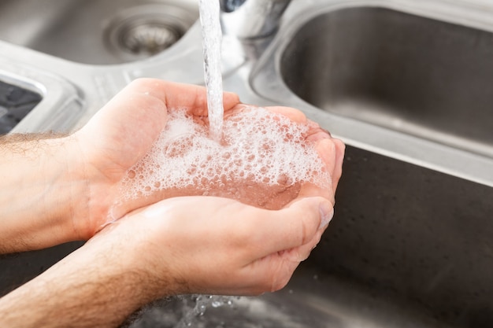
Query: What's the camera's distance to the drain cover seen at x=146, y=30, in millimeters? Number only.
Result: 970
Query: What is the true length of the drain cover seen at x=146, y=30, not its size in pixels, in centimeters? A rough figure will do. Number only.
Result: 11
